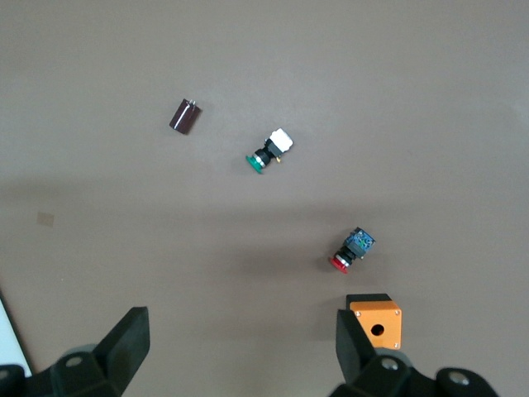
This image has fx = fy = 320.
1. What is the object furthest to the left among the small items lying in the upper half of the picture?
It is a small dark brown cylinder with metal pins at one end, like an electronic capacitor.
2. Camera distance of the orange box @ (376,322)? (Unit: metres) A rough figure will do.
0.52
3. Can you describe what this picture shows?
A few small electrical parts are scattered on a plain grey-beige surface, with black gripper fingers and an orange and black block along the bottom.
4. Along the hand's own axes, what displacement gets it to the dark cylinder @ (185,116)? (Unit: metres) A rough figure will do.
left by 0.12, up by 0.15, forward by 0.38
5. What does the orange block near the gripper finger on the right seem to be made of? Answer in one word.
Plastic
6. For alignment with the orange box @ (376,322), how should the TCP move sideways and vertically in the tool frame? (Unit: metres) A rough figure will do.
right by 0.19, down by 0.18
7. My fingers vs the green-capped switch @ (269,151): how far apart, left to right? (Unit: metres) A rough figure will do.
right by 0.02
